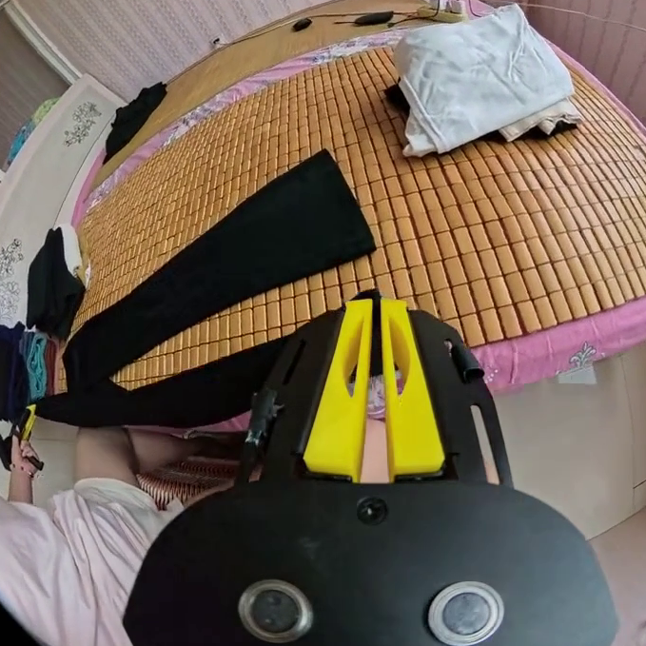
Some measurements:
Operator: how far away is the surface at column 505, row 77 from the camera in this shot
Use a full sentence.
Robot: The camera is separated from the surface at column 505, row 77 by 257 mm.
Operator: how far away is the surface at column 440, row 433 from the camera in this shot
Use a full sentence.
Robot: The camera is separated from the surface at column 440, row 433 by 62 mm.
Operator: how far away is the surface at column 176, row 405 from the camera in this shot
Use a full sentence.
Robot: The camera is separated from the surface at column 176, row 405 by 464 mm.
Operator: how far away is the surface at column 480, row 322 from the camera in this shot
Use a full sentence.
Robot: The camera is separated from the surface at column 480, row 322 by 292 mm.
